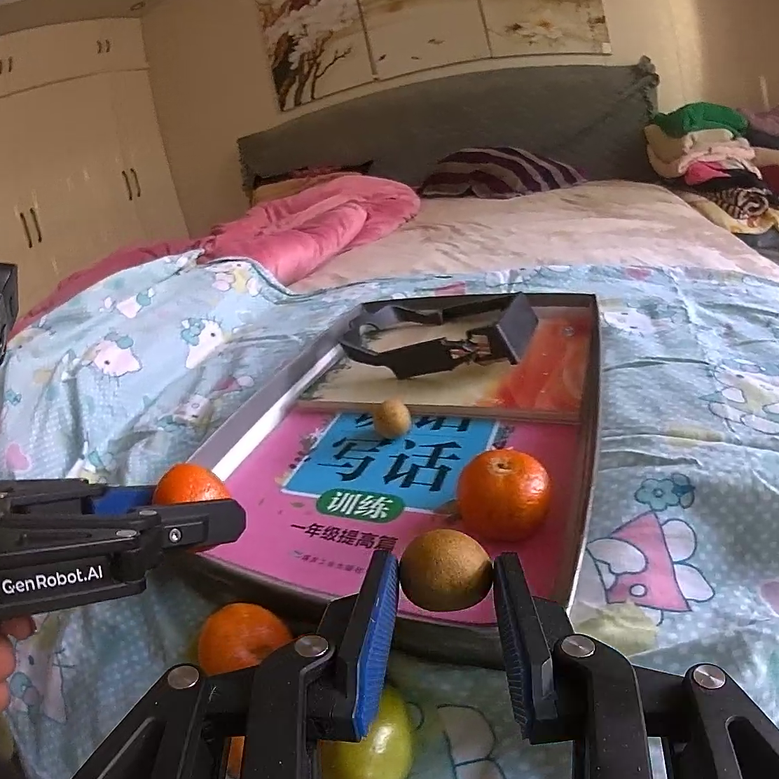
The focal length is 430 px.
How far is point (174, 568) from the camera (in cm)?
20.2
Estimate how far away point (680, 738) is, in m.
0.060
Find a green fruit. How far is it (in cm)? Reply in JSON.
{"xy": [366, 751], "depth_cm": 11.4}
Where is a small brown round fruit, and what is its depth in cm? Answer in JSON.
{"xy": [391, 415], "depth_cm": 25.1}
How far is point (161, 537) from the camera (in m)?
0.127
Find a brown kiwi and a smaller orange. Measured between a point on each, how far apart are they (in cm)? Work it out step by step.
Brown kiwi: pixel (445, 569), depth ≈ 11.6 cm
Smaller orange: pixel (504, 495), depth ≈ 17.3 cm
Difference in the image plane ≈ 2.7 cm
Depth difference = 17.3 − 11.6 = 5.7 cm
Distance = √(difference in the image plane² + depth difference²) = √(2.7² + 5.7²) = 6.3 cm
